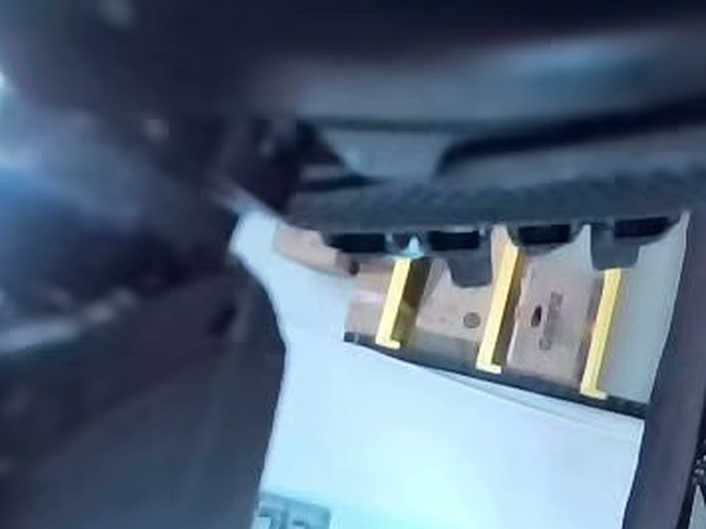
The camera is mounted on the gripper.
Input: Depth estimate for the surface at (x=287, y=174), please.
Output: 67 mm.
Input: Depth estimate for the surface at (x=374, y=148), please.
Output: 63 mm.
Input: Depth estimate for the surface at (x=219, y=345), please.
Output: 62 mm.
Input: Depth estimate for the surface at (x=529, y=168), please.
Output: 64 mm.
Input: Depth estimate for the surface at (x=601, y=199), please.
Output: 68 mm.
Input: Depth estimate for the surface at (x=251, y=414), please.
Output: 68 mm.
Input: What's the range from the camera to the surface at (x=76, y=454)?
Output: 51 mm.
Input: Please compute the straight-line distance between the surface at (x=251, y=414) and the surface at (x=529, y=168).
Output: 41 mm.
